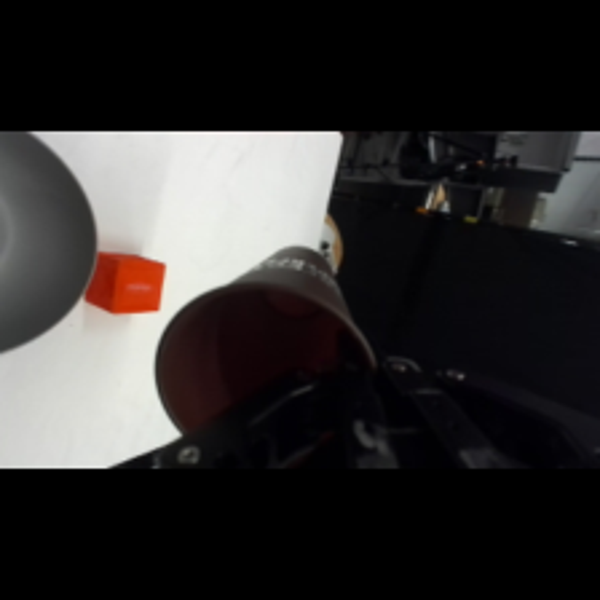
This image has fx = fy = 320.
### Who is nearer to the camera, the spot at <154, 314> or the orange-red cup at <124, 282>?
the orange-red cup at <124, 282>

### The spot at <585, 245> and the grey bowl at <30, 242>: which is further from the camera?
the spot at <585, 245>

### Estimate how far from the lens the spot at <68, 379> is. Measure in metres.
0.356 m

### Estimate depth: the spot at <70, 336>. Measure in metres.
0.347 m

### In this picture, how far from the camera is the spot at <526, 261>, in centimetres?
108.3 cm

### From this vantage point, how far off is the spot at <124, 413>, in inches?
16.8 in

